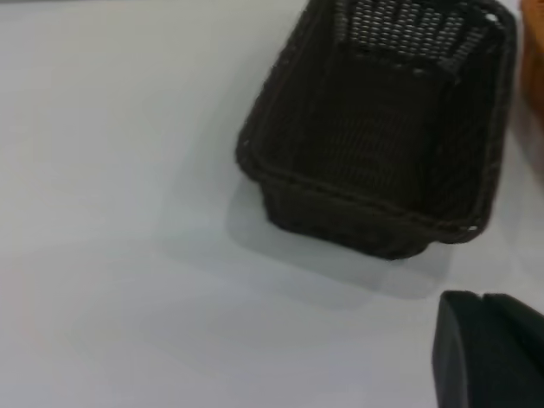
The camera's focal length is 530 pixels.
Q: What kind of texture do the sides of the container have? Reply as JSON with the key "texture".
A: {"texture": "woven"}
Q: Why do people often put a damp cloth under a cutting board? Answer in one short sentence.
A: It keeps the board from sliding around while they cut.
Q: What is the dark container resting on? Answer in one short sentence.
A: It is resting on a smooth white surface.
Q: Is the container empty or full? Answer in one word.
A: Empty
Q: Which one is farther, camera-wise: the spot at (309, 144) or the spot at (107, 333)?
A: The spot at (309, 144) is further.
